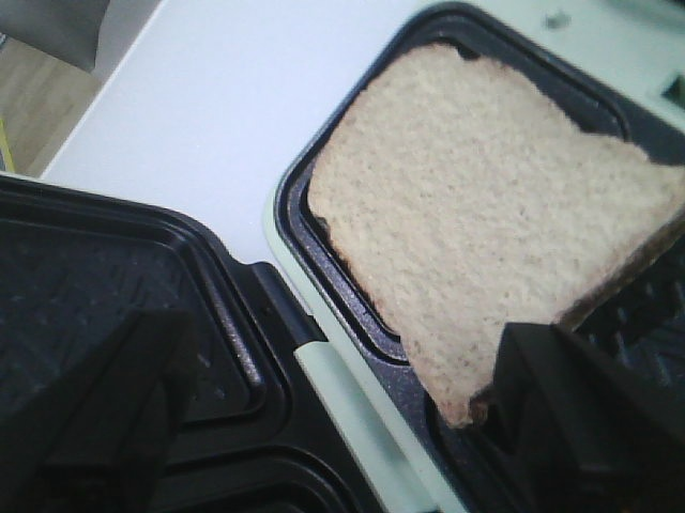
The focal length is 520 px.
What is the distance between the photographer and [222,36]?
44.2cm

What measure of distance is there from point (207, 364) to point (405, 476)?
3.22 inches

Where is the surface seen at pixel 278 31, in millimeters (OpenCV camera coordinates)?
(-49, -153, 400)

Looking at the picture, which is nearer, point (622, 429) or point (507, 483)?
point (622, 429)

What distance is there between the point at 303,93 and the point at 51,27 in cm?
102.4

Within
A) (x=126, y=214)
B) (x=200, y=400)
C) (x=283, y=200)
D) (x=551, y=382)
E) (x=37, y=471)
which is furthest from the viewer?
(x=283, y=200)

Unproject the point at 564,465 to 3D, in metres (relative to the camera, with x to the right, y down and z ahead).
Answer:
(0.031, 0.033, 0.074)

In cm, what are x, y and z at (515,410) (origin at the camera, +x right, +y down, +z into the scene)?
(3.1, 3.2, 9.4)

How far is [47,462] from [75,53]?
1.311m

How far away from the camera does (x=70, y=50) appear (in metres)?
1.164

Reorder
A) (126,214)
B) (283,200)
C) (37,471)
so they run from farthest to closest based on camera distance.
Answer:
(283,200)
(126,214)
(37,471)

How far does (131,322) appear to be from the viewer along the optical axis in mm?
99

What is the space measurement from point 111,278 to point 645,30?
212 mm

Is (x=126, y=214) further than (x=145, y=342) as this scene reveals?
Yes

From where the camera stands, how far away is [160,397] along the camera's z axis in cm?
8.4

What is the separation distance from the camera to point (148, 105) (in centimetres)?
47.8

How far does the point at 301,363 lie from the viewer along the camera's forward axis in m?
0.214

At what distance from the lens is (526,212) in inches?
7.08

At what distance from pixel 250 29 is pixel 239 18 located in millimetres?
23

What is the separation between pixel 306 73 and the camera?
14.61 inches

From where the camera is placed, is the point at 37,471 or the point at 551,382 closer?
the point at 37,471

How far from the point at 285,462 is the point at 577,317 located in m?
0.106

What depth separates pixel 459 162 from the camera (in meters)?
0.201
